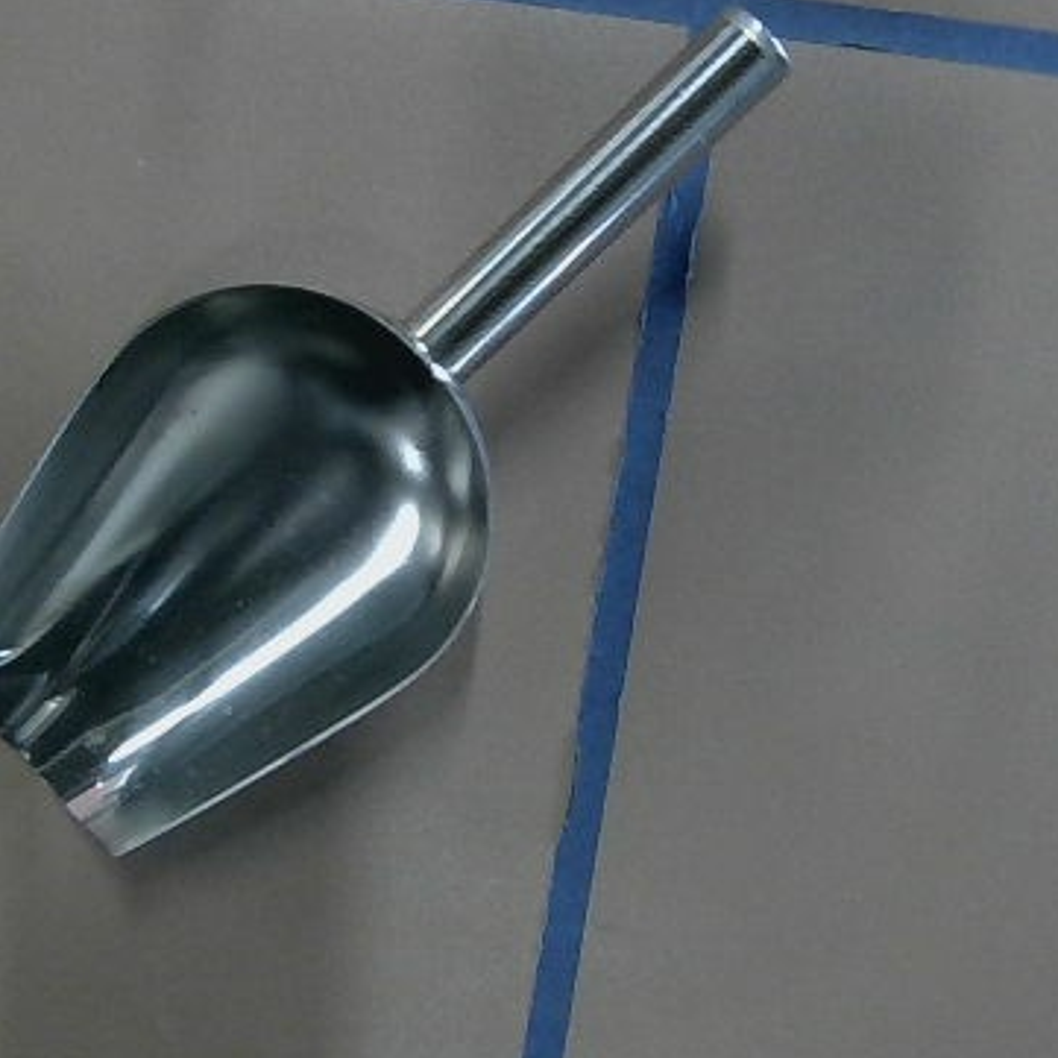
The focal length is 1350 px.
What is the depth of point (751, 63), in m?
0.26
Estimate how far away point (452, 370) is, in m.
0.28
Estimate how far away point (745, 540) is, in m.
0.31
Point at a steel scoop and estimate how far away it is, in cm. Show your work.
Location: (238, 549)
Endpoints: (18, 749), (769, 38)
Apparent size = √((769 - 18)² + (749 - 38)²) = 1034 px
Real size ≈ 21.8 cm
Depth = focal length × real size / apparent size = 1350 × 21.8 / 1034 = 28.5 cm
